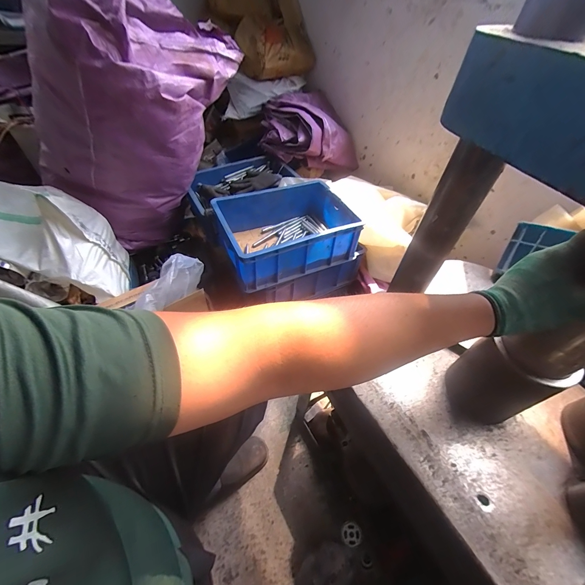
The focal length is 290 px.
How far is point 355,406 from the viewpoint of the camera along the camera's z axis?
78.1cm

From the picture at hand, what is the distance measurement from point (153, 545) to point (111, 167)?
893mm

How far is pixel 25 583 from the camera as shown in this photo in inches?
6.45

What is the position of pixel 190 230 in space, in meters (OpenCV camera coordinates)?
(-0.390, -0.238, 1.096)

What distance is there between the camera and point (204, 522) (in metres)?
0.706

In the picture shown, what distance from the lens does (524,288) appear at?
1.034 ft

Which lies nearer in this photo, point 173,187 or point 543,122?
point 543,122

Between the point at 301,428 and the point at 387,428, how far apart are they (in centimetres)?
45.2

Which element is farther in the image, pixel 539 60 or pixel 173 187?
pixel 173 187

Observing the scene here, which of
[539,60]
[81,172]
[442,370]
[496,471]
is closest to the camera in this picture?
[539,60]

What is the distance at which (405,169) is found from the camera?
1.121 meters

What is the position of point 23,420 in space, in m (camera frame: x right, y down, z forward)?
(-0.150, 0.072, 0.160)

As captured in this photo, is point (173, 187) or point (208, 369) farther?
point (173, 187)

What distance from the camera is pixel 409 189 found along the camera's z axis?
3.742 ft

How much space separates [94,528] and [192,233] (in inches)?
39.50

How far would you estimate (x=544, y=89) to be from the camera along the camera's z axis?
0.243 metres

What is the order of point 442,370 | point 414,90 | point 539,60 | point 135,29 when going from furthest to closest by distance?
point 414,90
point 135,29
point 442,370
point 539,60

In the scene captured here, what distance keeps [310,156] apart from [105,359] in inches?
43.72

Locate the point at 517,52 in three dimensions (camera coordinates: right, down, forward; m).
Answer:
(0.201, -0.215, 0.257)

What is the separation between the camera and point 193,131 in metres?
0.811

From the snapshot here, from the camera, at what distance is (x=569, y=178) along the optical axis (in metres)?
0.240

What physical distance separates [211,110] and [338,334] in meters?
1.555

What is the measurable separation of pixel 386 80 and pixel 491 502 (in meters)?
1.262
